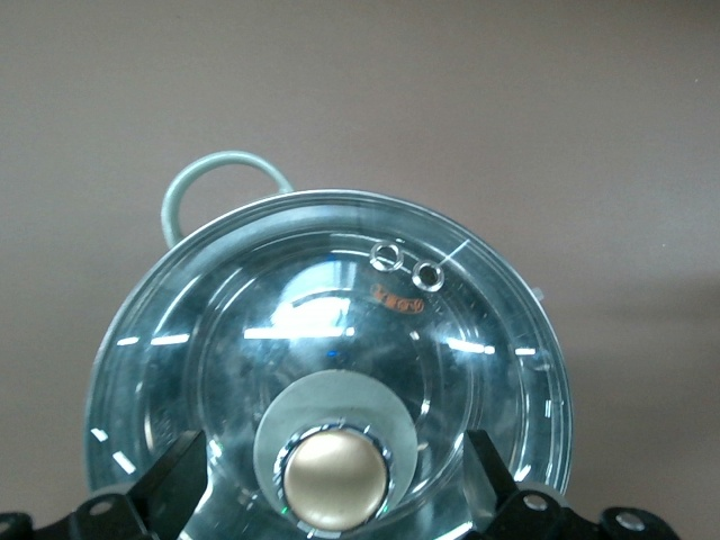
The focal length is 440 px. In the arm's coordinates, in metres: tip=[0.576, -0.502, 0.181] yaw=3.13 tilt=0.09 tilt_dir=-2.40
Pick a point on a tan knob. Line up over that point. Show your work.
Tan knob: at (334, 482)
Going straight down, the gripper lands at: (336, 439)
Gap right in the picture: about -0.001 m
Gap up in the picture: about -0.014 m
Picture right, in the arm's axes = (cos(yaw), sin(yaw)) = (cos(3.13), sin(3.13)) = (-1.000, 0.012)
Picture up, in the arm's axes = (-sin(yaw), cos(yaw)) = (-0.012, -1.000)
Move = gap right * picture right + gap up * picture up = -0.001 * (-1.000, 0.012) + (-0.014) * (-0.012, -1.000) = (0.001, 0.014) m
Goal = tip + move = (0.576, -0.502) + (0.001, 0.014) = (0.577, -0.488) m
Length of the move = sqrt(0.001^2 + 0.014^2) = 0.014 m
Lined up to begin with (within 0.02 m)? 0.014 < 0.02, so yes
